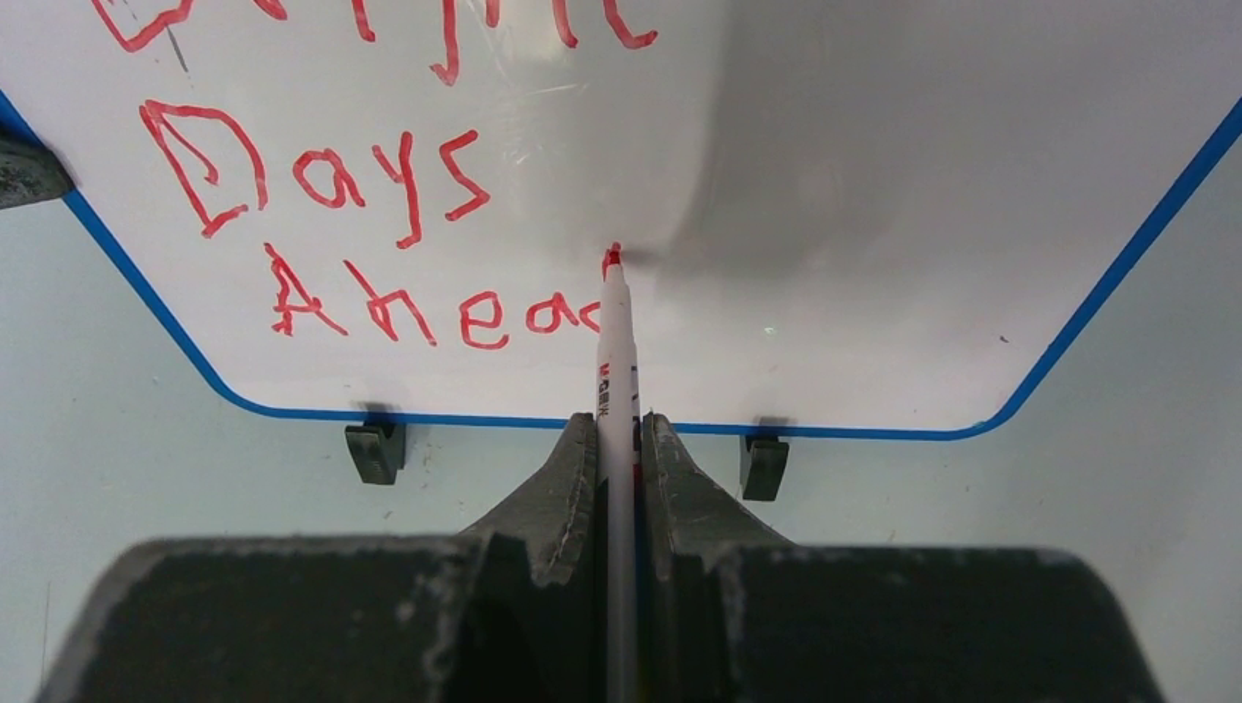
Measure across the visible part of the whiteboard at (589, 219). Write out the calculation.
Actual size ≈ 29.2 cm
Endpoints: (81, 219), (1169, 219)
Size in pixels = 1169 − 81 = 1088 px
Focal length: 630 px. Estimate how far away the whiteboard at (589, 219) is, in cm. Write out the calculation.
Distance from the camera = focal length × actual size ÷ size in pixels = 630 × 29.2 ÷ 1088 = 16.9 cm
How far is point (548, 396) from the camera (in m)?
0.228
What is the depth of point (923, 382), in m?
0.211
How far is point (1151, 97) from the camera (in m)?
0.136
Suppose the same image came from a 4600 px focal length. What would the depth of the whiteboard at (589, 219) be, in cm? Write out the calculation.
Distance from the camera = focal length × actual size ÷ size in pixels = 4600 × 29.2 ÷ 1088 = 123.5 cm
